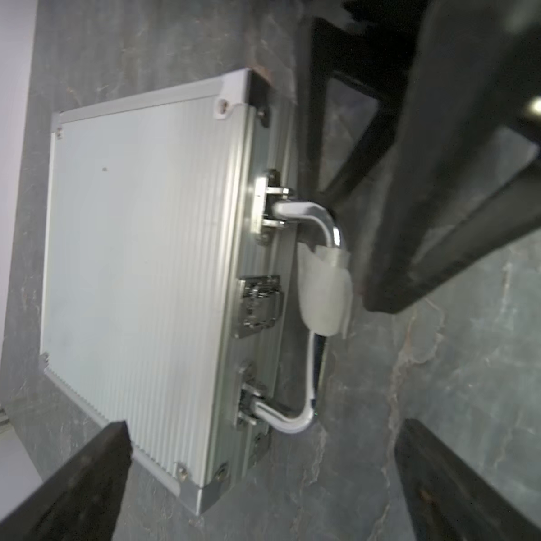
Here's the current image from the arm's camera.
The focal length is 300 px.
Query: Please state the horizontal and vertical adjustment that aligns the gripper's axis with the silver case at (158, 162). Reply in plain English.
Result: The end effector points straight at the silver case at (158, 162) after shifting 2.2 in left and 2.4 in up.
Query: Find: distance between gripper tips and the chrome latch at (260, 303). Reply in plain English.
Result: Distance from the fingertips to the chrome latch at (260, 303): 2.8 in.
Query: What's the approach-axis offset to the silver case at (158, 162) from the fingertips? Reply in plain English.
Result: Looking down the gripper's axis, the fingertips are behind the silver case at (158, 162) by 4.5 in.
